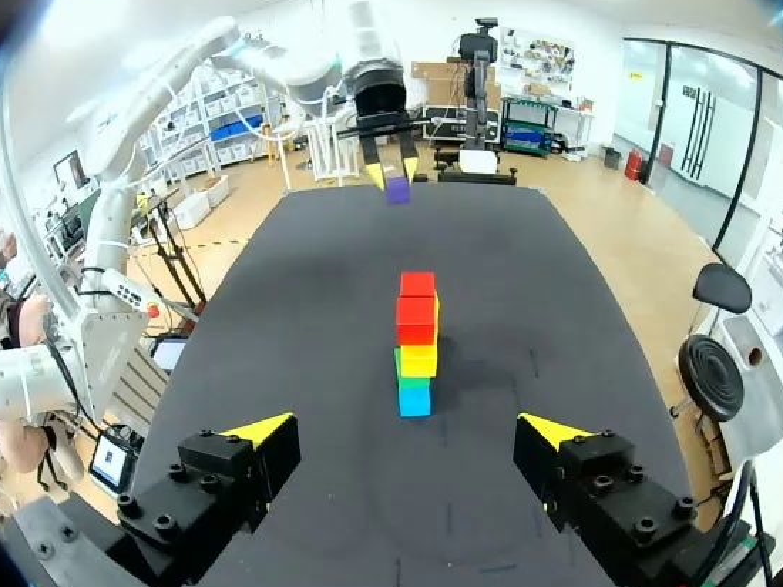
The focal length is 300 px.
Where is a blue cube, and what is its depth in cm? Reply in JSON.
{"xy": [413, 398], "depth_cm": 28.9}
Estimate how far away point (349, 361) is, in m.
0.349
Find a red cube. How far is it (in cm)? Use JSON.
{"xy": [416, 322], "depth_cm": 23.5}
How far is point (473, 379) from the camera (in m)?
0.330
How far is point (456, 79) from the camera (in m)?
2.975
